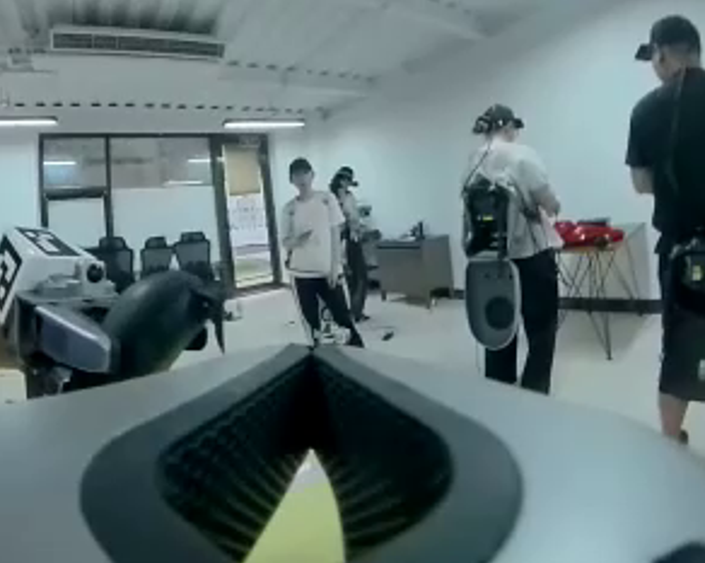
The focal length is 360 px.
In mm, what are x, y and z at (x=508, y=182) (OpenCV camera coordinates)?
(743, -435, 1644)

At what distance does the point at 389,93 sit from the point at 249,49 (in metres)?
1.950

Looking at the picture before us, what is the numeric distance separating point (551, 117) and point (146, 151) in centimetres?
499.6

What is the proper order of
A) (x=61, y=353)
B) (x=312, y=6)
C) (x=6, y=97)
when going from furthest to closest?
(x=6, y=97), (x=312, y=6), (x=61, y=353)

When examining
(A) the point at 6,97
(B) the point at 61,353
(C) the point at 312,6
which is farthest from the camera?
(A) the point at 6,97

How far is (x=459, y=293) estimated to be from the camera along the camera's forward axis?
4.220 meters

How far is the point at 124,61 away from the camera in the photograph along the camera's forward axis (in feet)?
7.348

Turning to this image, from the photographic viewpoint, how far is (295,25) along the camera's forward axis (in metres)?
2.743

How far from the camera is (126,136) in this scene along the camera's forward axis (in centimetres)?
426.6

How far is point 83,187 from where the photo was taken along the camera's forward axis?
13.822ft

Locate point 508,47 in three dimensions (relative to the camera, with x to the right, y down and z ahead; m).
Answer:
(1.588, -2.159, 2.968)

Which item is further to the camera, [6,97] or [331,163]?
[331,163]

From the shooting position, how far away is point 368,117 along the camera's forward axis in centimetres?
469.4

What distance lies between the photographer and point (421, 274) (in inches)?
164.76

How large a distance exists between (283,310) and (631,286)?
3.662 metres

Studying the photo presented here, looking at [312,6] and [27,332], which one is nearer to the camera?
[27,332]

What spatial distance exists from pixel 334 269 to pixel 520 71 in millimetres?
2583

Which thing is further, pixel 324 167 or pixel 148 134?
pixel 324 167

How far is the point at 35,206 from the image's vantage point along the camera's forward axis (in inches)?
152.01

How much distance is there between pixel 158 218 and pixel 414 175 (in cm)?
357.6

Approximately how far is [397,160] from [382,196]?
55.2 cm

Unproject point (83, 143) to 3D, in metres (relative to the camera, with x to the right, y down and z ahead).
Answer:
(-3.755, -1.722, 4.063)

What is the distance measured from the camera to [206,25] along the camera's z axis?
8.100 ft
